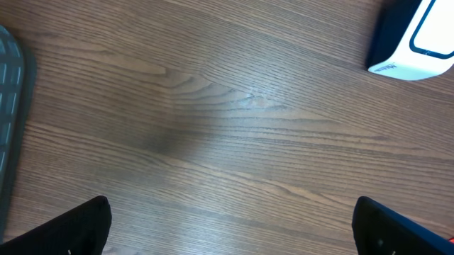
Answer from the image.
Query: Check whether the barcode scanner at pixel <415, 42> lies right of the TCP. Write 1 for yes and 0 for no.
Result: 1
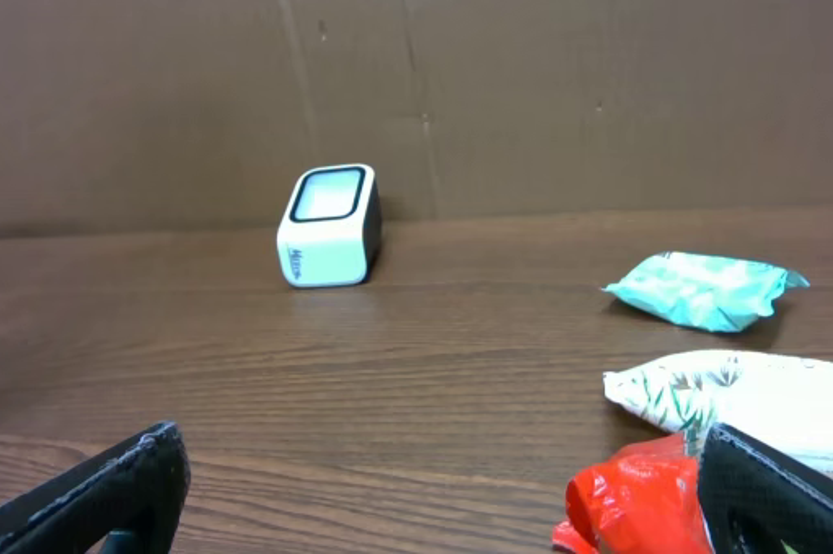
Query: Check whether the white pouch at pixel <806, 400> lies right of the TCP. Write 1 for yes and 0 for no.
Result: 1
